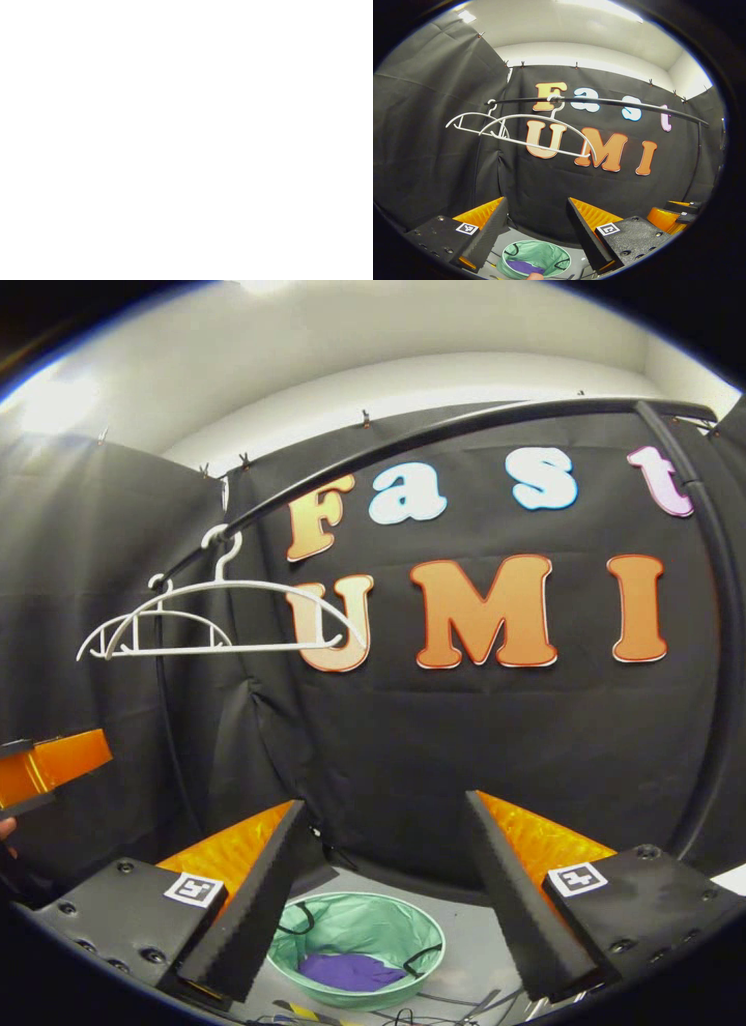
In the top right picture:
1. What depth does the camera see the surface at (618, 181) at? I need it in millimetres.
roughly 705 millimetres
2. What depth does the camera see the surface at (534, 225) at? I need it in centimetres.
roughly 78.6 centimetres
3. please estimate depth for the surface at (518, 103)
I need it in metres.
roughly 0.950 metres
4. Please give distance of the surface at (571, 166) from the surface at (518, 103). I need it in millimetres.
roughly 700 millimetres
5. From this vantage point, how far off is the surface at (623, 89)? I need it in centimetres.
roughly 78.6 centimetres
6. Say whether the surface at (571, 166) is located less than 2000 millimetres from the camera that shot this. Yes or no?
yes
